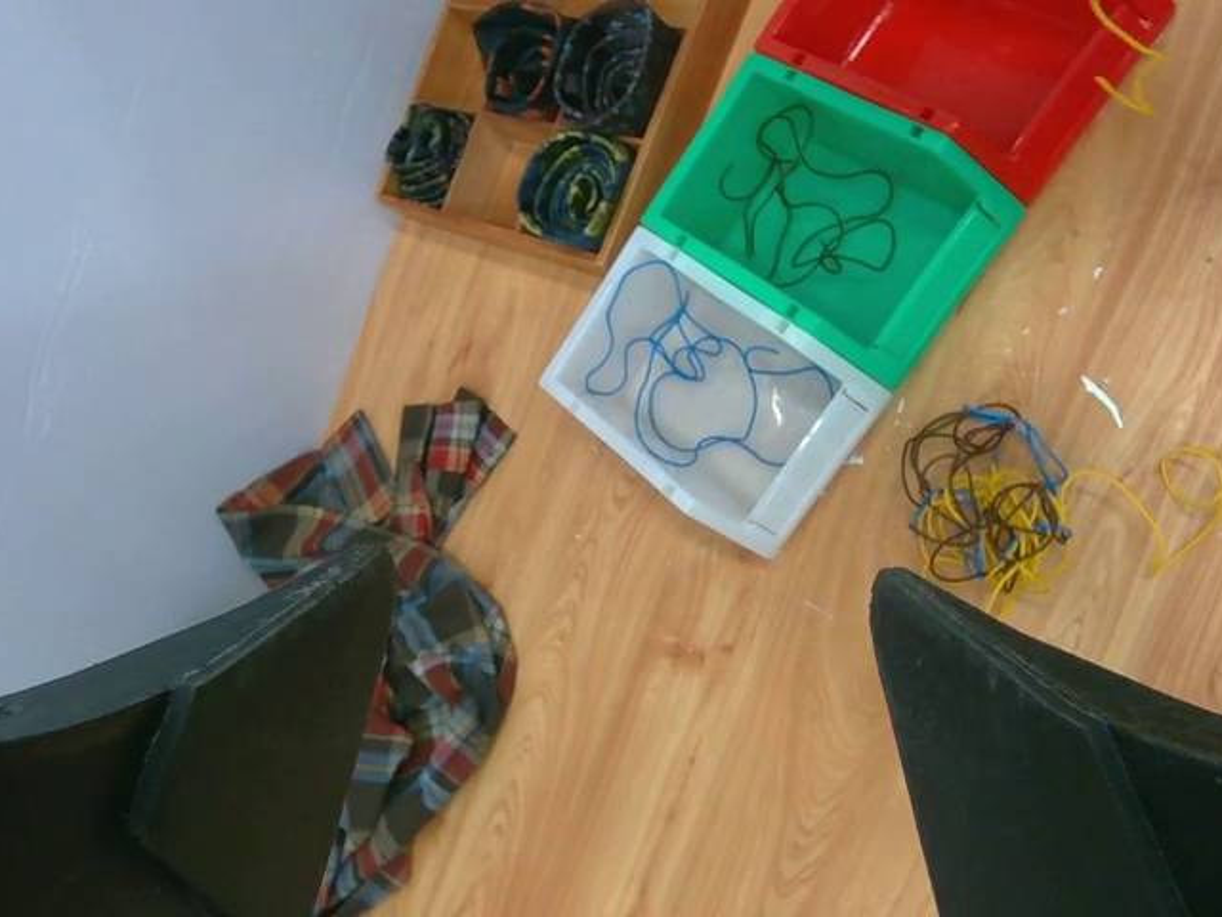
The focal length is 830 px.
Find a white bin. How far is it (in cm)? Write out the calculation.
Position in the image: (711, 392)
Endpoints: (584, 311), (829, 481)
Apparent size = sqrt((829 - 584)^2 + (481 - 311)^2) = 298 px
Physical size: about 18.6 cm
Depth = focal length * physical size / apparent size = 830 * 18.6 / 298 = 51.8 cm
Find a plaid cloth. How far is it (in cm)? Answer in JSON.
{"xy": [329, 497], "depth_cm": 72.4}
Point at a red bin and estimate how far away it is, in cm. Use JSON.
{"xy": [986, 67], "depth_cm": 49.2}
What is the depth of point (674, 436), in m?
0.564
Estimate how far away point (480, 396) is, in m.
0.668
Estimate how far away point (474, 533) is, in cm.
65.1
